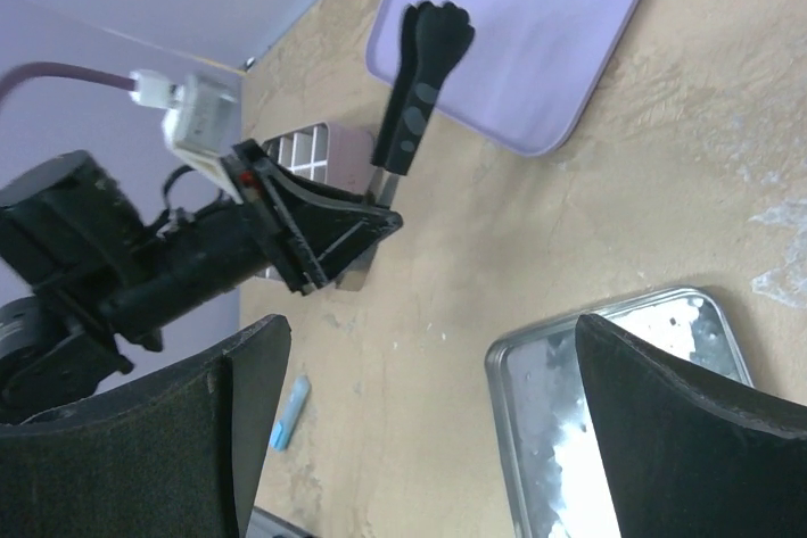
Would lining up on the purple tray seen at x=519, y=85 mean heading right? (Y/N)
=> Y
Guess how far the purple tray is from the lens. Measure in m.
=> roughly 0.403 metres
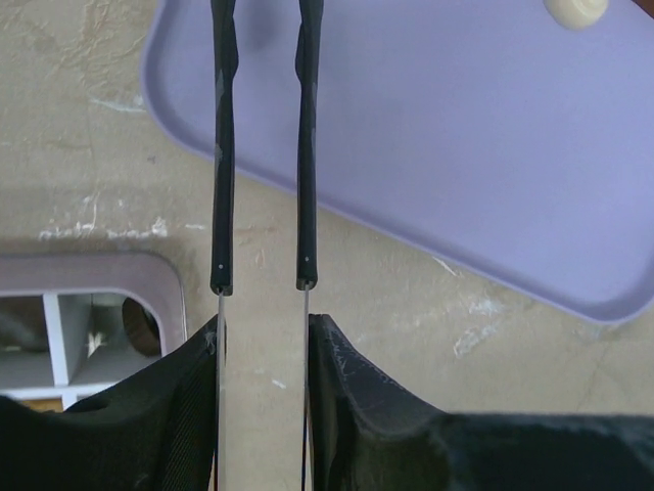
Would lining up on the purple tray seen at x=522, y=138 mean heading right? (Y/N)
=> Y
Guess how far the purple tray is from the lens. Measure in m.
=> roughly 0.234 metres
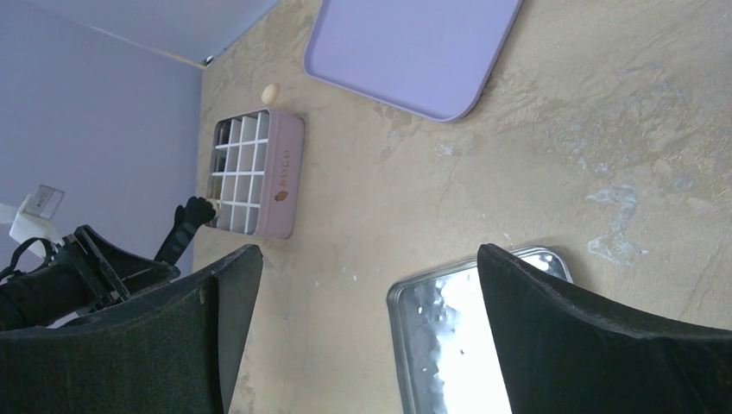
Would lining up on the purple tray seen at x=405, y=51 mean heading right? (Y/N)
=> Y
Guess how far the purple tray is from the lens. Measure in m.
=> roughly 0.426 metres
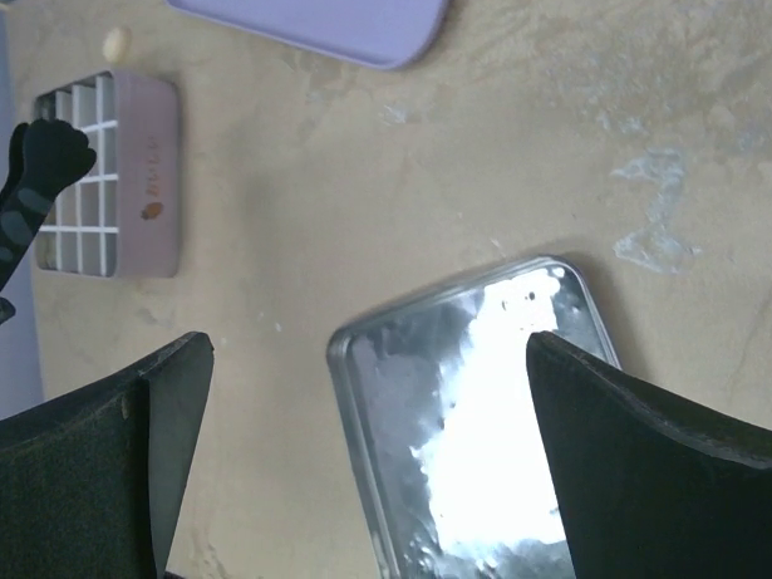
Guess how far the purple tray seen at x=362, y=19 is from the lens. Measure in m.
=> roughly 0.355 metres
